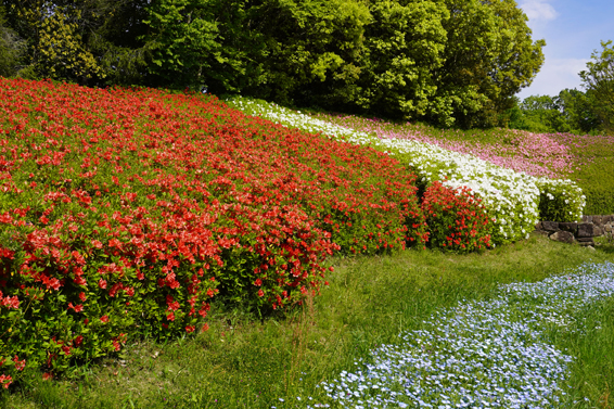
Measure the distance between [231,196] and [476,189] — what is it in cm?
690

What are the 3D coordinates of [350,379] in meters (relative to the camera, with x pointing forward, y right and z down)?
(3.41, 0.34, 1.34)

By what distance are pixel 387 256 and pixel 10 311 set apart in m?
6.18

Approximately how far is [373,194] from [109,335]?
18.2 feet

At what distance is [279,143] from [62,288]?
657 centimetres

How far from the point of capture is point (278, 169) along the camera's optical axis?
739cm

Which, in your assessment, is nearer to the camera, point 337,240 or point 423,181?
point 337,240

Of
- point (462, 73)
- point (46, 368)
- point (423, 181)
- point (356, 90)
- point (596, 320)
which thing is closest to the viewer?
point (46, 368)

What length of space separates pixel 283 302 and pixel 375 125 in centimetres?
1879

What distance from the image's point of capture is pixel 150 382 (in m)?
3.55

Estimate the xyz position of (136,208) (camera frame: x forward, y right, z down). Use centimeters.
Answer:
(419, -161, 4)

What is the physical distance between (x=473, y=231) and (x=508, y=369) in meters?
5.92

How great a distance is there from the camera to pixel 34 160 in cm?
498

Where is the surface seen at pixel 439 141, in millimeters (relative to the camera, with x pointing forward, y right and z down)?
(23012, 6825, -3231)

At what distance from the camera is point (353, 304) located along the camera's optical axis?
18.7ft

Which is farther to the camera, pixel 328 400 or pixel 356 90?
pixel 356 90

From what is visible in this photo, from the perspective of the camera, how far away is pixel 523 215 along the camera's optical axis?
37.4 ft

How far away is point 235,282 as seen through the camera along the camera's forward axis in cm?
466

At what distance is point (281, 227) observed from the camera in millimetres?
4829

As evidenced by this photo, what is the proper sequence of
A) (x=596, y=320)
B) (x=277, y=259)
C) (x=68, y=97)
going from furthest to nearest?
(x=68, y=97)
(x=596, y=320)
(x=277, y=259)

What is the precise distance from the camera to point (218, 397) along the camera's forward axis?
3.32 meters

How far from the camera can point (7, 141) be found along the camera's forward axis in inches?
203

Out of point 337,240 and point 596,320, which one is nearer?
point 596,320
